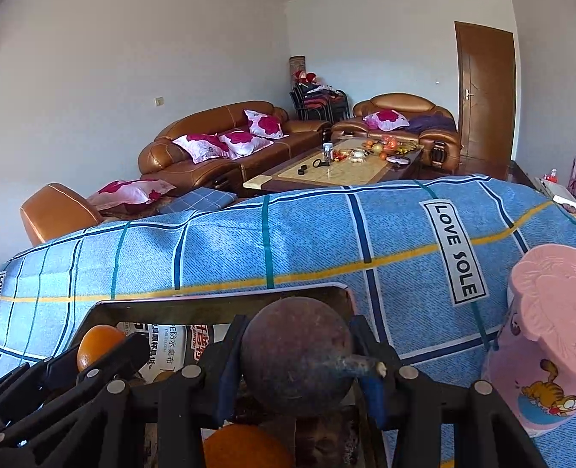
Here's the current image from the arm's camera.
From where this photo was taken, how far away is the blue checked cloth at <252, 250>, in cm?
~21.1 centimeters
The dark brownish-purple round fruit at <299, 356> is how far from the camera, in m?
~0.083 meters
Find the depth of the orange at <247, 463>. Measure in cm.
~7.8 centimeters
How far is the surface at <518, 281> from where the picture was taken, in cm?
~8.8 centimeters
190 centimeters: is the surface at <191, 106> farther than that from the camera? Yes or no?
yes
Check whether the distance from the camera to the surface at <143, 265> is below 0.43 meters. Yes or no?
yes
